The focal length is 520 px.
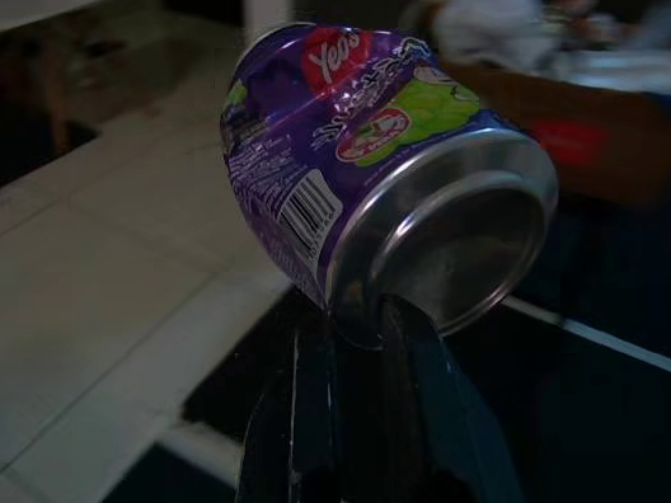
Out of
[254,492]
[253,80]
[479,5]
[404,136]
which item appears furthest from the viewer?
[479,5]

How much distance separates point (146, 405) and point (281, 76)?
2.991 feet

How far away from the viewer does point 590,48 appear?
0.804 metres

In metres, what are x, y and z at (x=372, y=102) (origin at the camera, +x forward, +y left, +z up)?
(0.117, -0.008, 0.034)

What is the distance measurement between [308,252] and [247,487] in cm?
5.2

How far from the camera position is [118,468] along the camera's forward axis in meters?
0.842

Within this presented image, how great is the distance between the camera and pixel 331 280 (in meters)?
0.105

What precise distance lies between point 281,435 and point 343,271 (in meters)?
0.039

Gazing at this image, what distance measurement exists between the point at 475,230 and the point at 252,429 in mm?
65

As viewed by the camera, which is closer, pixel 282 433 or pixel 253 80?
pixel 282 433

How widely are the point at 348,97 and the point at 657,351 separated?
45.38 inches

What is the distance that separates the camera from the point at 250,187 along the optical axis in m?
0.131

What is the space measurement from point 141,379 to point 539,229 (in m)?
0.968

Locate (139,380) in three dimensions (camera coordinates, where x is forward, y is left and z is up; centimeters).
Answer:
(96.0, 36.9, -24.2)

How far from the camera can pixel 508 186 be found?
0.107m

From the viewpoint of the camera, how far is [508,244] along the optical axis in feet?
0.402

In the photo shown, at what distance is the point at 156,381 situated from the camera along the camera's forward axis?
0.958 meters

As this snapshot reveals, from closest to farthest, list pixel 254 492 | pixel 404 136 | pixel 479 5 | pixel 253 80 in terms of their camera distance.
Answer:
pixel 254 492 → pixel 404 136 → pixel 253 80 → pixel 479 5

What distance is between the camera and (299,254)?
113 mm

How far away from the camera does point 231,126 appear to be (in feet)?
0.478

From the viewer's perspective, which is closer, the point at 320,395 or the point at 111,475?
the point at 320,395

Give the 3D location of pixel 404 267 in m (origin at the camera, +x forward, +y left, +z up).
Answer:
(0.108, -0.014, -0.003)

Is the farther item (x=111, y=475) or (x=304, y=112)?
(x=111, y=475)
